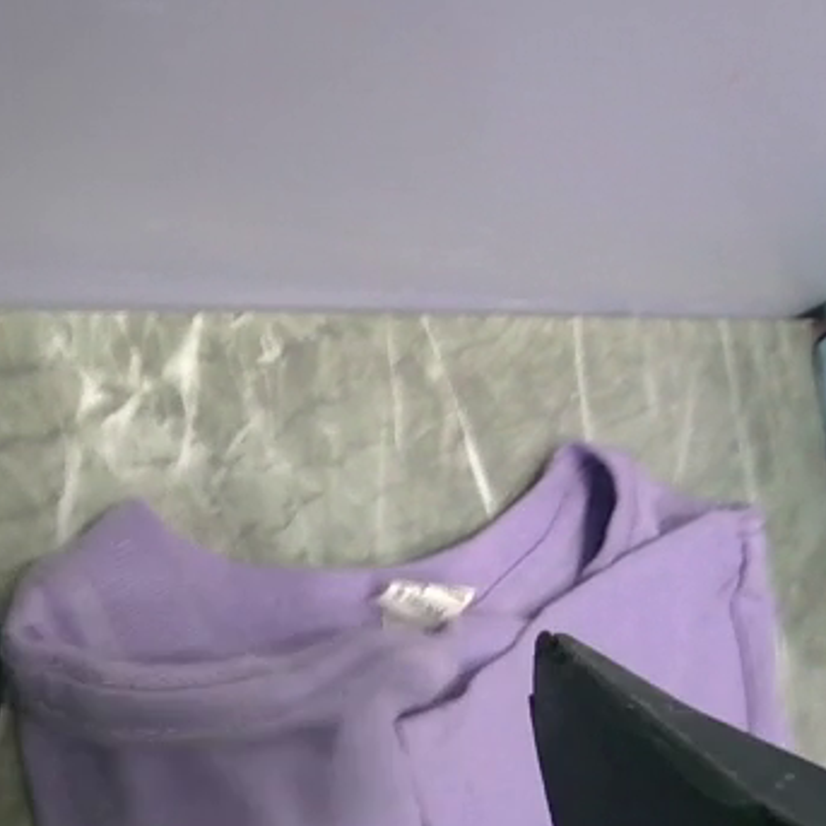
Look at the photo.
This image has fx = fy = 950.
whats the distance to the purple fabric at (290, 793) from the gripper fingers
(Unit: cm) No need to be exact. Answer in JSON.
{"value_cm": 4}
